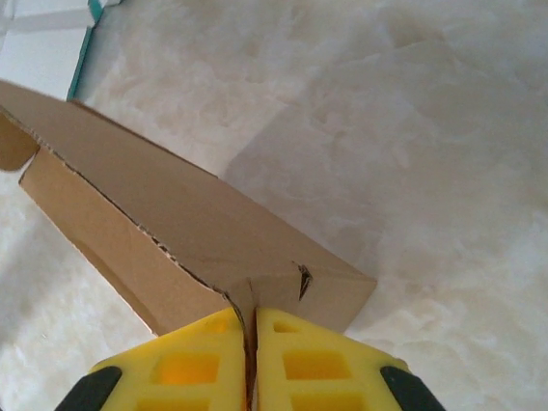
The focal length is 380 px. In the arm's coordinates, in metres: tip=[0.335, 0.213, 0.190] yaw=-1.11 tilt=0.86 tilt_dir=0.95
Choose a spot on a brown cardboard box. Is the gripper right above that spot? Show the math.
Brown cardboard box: at (157, 223)
Going straight down, the gripper lands at: (381, 304)
Error right in the picture ~ -0.021 m
Error up in the picture ~ 0.026 m
Picture right, in the arm's axes = (cos(yaw), sin(yaw)) = (cos(-1.11), sin(-1.11)) = (0.445, -0.896)
Picture up, in the arm's axes = (-sin(yaw), cos(yaw)) = (0.896, 0.445)
Move = error right * picture right + error up * picture up = -0.021 * (0.445, -0.896) + 0.026 * (0.896, 0.445) = (0.014, 0.030) m
Goal = tip + move = (0.335, 0.213) + (0.014, 0.030) = (0.349, 0.243) m
Length of the move = sqrt(0.014**2 + 0.030**2) = 0.033 m
Lined up (within 0.02 m)? 0.033 >= 0.02, so no
